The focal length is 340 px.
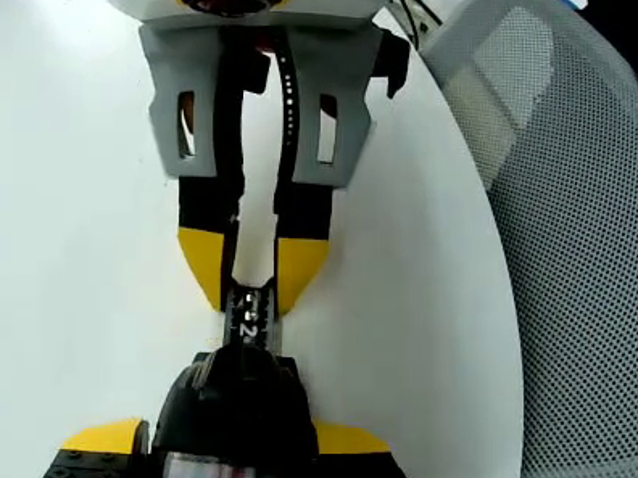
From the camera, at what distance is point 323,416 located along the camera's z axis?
151 millimetres

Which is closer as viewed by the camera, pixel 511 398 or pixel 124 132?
pixel 511 398

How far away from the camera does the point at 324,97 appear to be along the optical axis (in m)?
0.12

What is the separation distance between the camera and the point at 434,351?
17.6 centimetres

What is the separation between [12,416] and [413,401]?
8.79 inches

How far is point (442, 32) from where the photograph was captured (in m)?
0.31

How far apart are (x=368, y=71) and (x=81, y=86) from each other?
0.944 feet

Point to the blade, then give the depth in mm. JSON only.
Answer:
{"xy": [253, 329], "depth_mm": 158}

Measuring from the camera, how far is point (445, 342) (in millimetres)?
181

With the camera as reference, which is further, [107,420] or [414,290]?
[414,290]

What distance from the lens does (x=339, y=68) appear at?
0.362 feet

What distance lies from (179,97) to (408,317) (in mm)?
157

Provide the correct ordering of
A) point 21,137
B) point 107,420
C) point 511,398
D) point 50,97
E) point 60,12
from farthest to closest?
point 60,12 → point 50,97 → point 21,137 → point 511,398 → point 107,420

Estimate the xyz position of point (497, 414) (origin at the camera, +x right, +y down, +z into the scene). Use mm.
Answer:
(113, 98, 165)

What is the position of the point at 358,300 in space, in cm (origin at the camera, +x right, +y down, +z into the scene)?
(2.2, 3.3, 18.4)

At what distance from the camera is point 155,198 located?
0.633 feet

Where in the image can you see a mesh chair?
[598, 243]

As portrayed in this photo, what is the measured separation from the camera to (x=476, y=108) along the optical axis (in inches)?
12.02

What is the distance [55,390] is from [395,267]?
0.20 m
